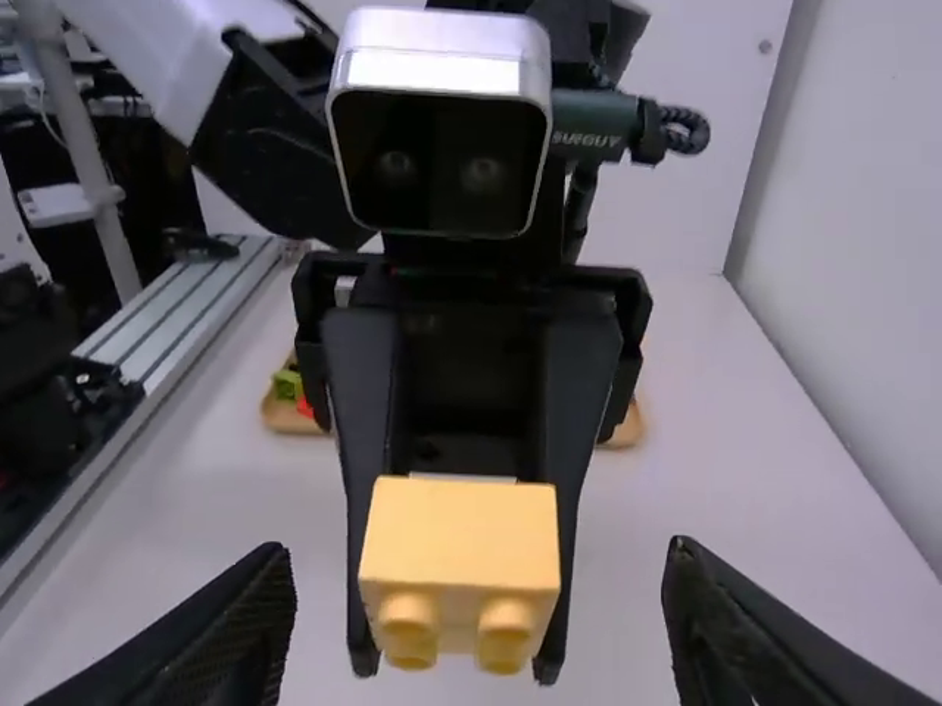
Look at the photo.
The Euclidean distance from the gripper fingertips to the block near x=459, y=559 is 0.2 inches.
